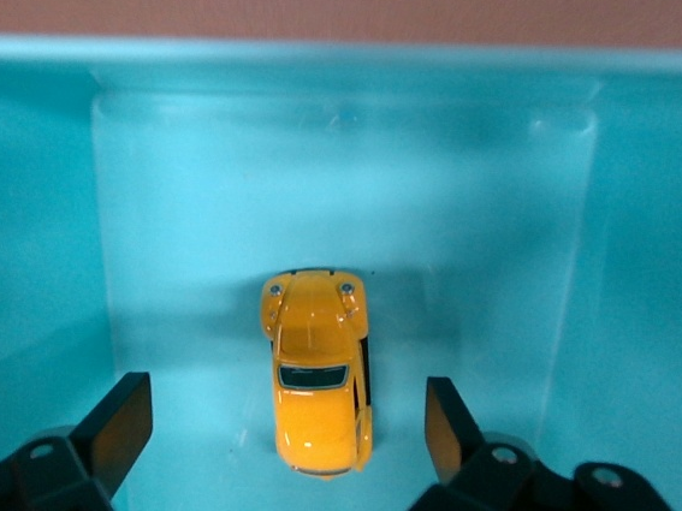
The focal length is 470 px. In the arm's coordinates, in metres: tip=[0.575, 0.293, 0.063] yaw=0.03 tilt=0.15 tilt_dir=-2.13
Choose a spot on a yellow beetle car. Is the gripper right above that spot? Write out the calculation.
Yellow beetle car: pixel (318, 373)
Going straight down, the gripper lands at: (301, 355)
Gap right in the image ~ 0.007 m
Gap up in the image ~ -0.007 m
Image right, in the arm's axes = (cos(yaw), sin(yaw)) = (cos(0.03), sin(0.03)) = (1.000, 0.030)
Image up, in the arm's axes = (-sin(yaw), cos(yaw)) = (-0.030, 1.000)
Move = gap right * image right + gap up * image up = 0.007 * (1.000, 0.030) + (-0.007) * (-0.030, 1.000) = (0.007, -0.007) m
Goal = tip + move = (0.575, 0.293) + (0.007, -0.007) = (0.582, 0.286) m
Distance to move = sqrt(0.007**2 + (-0.007)**2) = 0.010 m
Lined up (within 0.02 m)? 0.010 < 0.02, so yes
